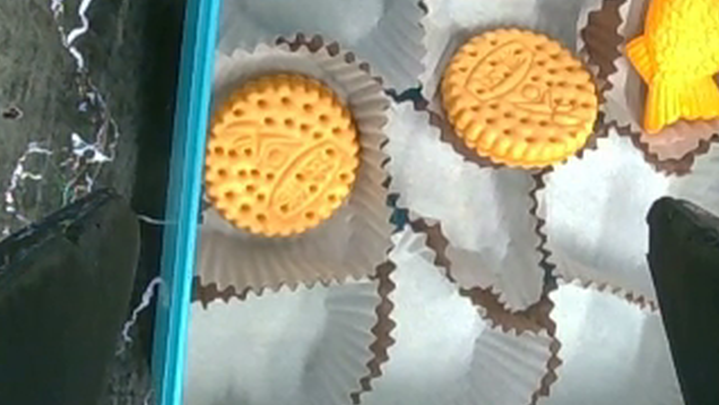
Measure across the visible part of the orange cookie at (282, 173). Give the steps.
Actual size ~ 4.9 cm
Opposite edges: (282, 73), (282, 236)
Size in pixels = 236 - 73 = 163 px
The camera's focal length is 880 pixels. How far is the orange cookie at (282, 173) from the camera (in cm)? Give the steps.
Depth = focal length * actual size / size in pixels = 880 * 4.9 / 163 = 26.5 cm
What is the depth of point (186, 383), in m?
0.272
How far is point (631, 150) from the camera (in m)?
0.277
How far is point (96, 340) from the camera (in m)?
0.129
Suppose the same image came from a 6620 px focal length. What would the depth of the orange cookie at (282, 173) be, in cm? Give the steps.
Depth = focal length * actual size / size in pixels = 6620 * 4.9 / 163 = 199.0 cm
